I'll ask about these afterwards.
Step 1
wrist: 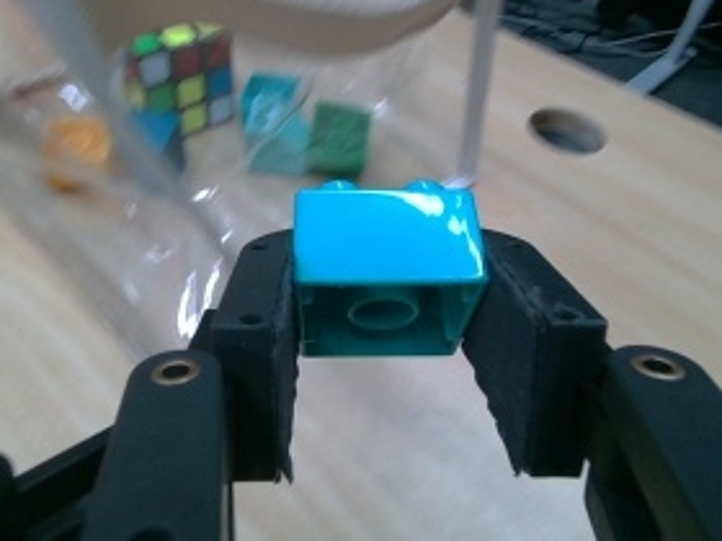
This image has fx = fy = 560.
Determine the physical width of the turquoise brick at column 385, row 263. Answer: 2.8 centimeters
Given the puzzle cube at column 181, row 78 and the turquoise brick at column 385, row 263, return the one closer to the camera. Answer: the turquoise brick
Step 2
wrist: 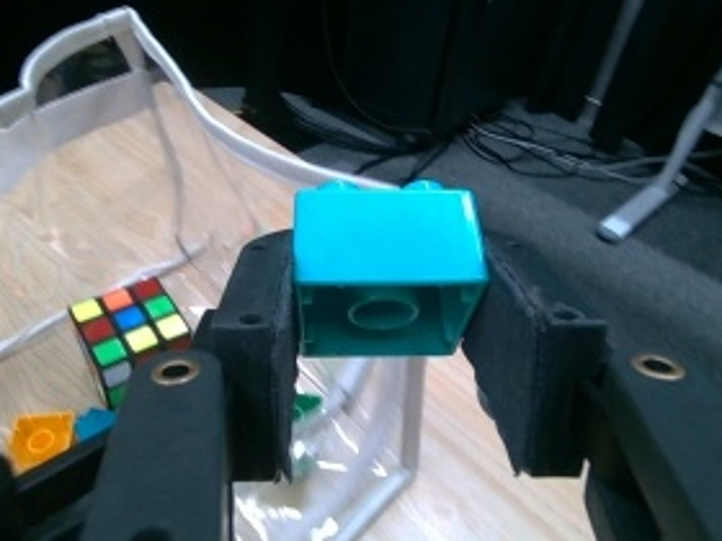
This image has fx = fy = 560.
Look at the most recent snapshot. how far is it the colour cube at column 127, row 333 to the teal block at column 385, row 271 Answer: 27.5 centimeters
